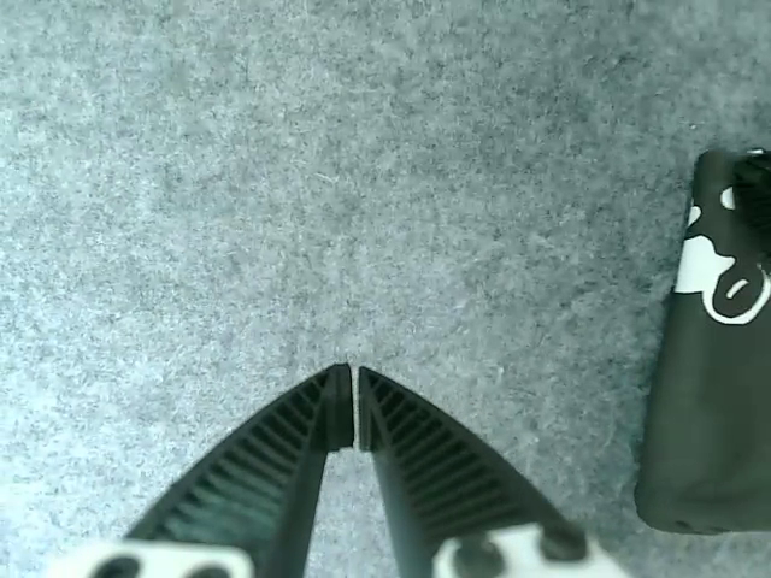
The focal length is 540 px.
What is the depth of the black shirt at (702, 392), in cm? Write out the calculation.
True size ≈ 16.3 cm
Edges: (702, 153), (702, 534)
Apparent size = 534 - 153 = 381 px
Depth = focal length * true size / apparent size = 540 * 16.3 / 381 = 23.1 cm
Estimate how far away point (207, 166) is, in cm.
21.7
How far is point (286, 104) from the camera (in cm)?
21.2
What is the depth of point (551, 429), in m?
0.243
